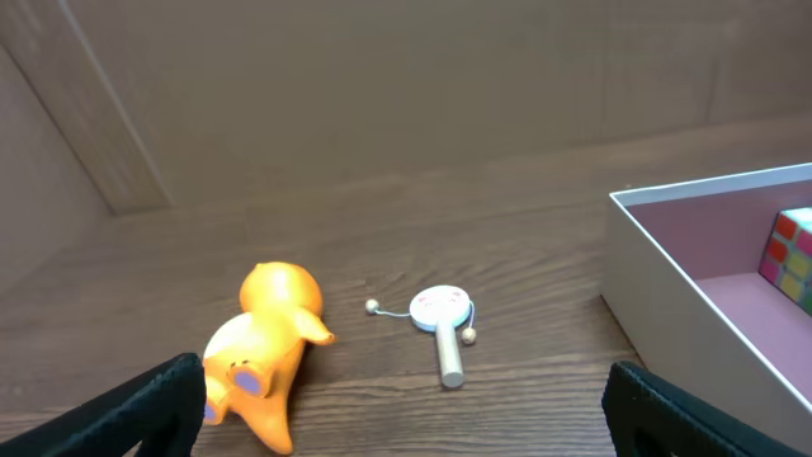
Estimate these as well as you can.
Suppose the camera faces due south. Is the orange toy on the east or west side of the cube at (784, 268)?
Answer:
East.
With y measured upward from the image's bottom edge, which of the cube at (784, 268) or the orange toy comes first when sorting by y ascending?
Answer:
The orange toy.
With x increasing toward the image's left edge, which of the orange toy or the cube at (784, 268) has the smaller x?
Answer:
The cube.
Sorting the cube at (784, 268) and the orange toy by pixel row counted from the top, largest first, which ends up first in the list: the orange toy or the cube at (784, 268)?
Answer:
The orange toy.
